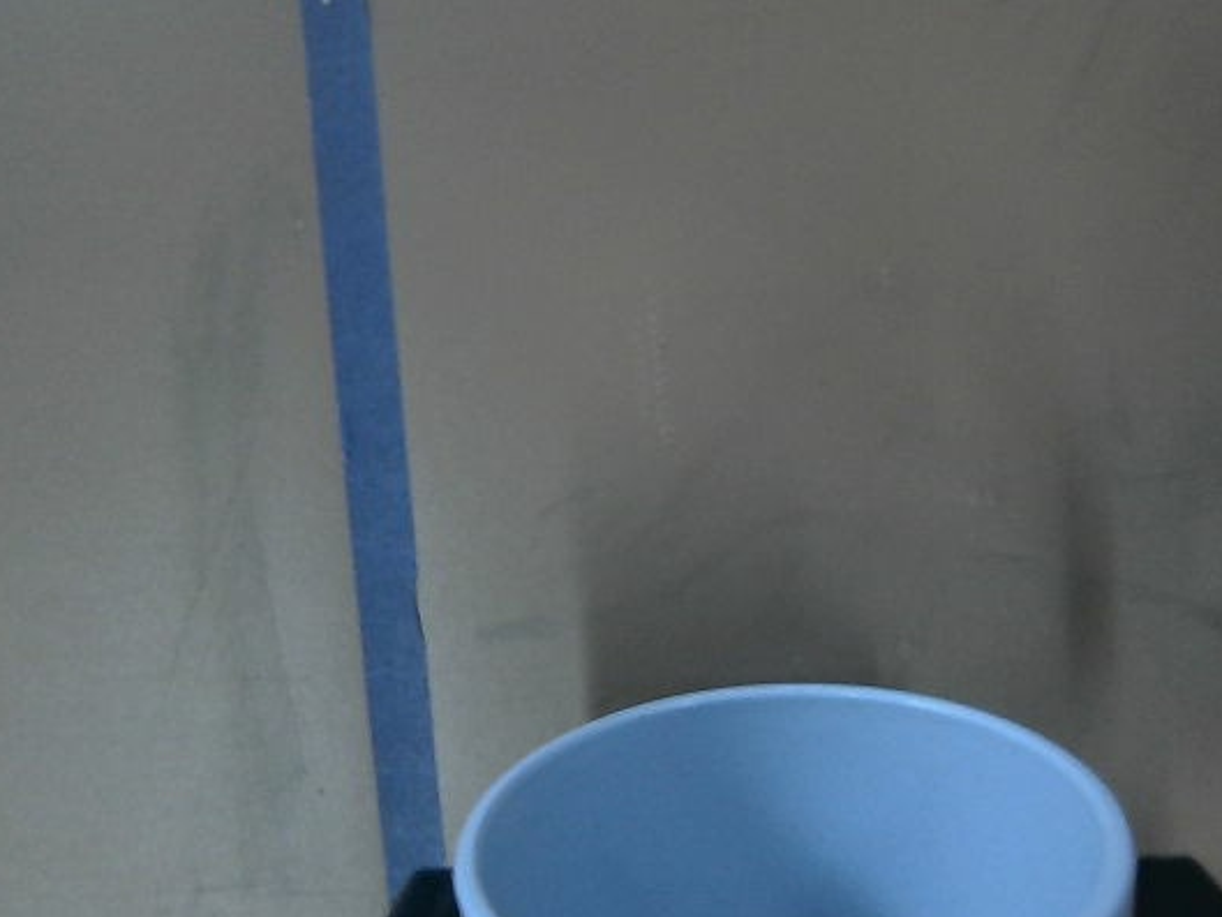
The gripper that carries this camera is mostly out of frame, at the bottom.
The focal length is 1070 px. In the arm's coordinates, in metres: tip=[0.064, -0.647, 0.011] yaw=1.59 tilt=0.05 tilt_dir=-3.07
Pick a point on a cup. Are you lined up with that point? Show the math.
Cup: at (749, 867)
Going straight down, the gripper lands at: (794, 877)
Gap right in the image ≈ -0.007 m
Gap up in the image ≈ 0.002 m
Image right, in the arm's axes = (cos(yaw), sin(yaw)) = (cos(1.59), sin(1.59)) = (-0.019, 1.000)
Image up, in the arm's axes = (-sin(yaw), cos(yaw)) = (-1.000, -0.019)
Move = gap right · image right + gap up · image up = -0.007 · (-0.019, 1.000) + 0.002 · (-1.000, -0.019) = (-0.002, -0.007) m
New position = tip + move = (0.064, -0.647) + (-0.002, -0.007) = (0.062, -0.654) m
Distance to move = √((-0.002)² + (-0.007)²) = 0.007 m
Lined up (within 0.02 m)? 0.007 < 0.02, so yes
